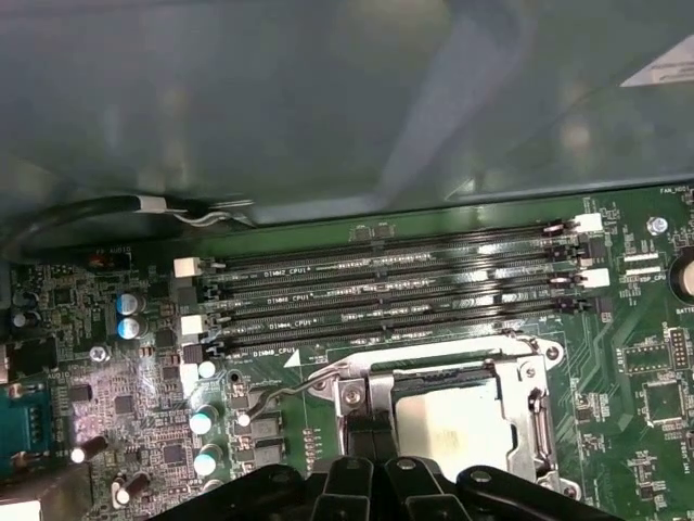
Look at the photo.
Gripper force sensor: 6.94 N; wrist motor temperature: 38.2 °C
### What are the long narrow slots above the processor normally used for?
They hold a computer's memory modules.

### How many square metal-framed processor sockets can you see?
Just one

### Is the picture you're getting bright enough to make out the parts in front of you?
Yes, it's well lit

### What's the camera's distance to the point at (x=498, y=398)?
16.4 cm

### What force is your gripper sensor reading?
My gripper force sensor reads 6.94 N.

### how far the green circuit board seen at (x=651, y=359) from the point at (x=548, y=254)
6.3 cm

